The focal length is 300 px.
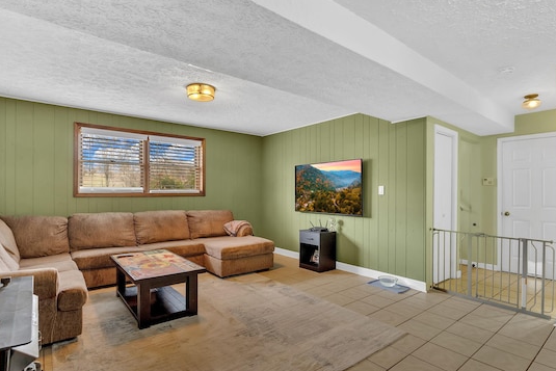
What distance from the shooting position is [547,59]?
2.76 meters

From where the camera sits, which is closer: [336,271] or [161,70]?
[161,70]

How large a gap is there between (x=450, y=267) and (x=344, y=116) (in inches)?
108

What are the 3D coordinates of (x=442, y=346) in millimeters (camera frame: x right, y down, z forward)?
(1353, 1328, 2430)

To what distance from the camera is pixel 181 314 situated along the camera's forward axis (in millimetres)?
2956

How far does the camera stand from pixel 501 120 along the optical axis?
4203mm

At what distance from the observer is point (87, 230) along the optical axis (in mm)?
4181

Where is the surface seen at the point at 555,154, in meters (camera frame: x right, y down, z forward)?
(3.94, -0.44, 4.24)

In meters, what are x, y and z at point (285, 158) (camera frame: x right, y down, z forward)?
(0.15, -0.53, 5.98)

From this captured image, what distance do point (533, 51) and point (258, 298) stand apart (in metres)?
3.60

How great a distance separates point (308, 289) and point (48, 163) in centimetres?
401

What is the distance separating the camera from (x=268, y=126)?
5.62 metres

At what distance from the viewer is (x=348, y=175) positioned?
474 centimetres

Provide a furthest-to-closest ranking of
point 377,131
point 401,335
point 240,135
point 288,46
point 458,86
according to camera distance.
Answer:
point 240,135
point 377,131
point 458,86
point 401,335
point 288,46

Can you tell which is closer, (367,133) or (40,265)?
(40,265)

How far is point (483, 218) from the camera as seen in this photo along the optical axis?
4.98 meters

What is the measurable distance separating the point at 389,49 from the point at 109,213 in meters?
4.27

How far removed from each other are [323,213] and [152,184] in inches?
117

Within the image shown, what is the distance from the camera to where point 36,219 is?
12.8ft

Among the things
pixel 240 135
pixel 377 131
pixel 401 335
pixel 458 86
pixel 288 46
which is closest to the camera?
pixel 288 46

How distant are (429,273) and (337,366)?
2.36m

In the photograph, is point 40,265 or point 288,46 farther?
point 40,265

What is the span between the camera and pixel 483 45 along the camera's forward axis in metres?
2.53
